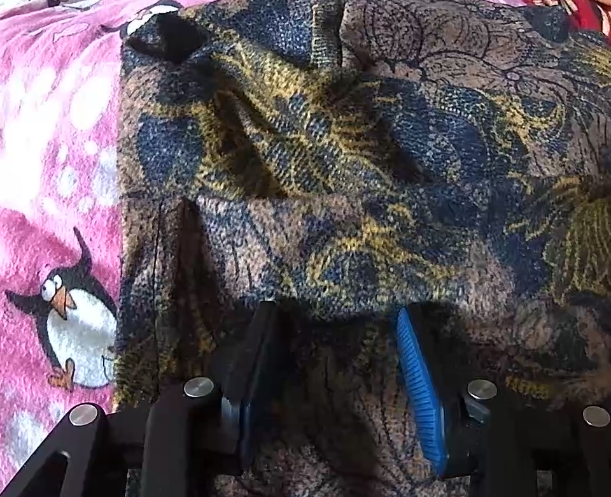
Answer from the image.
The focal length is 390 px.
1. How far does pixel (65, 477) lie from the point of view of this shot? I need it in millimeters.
54 millimeters.
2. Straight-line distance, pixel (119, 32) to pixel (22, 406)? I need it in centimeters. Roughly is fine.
16 centimeters.
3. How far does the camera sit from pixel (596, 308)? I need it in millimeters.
115 millimeters.
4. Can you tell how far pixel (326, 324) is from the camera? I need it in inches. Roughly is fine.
5 inches.
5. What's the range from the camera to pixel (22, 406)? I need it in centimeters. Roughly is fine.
10 centimeters.
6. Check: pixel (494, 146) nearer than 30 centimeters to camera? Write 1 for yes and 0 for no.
1
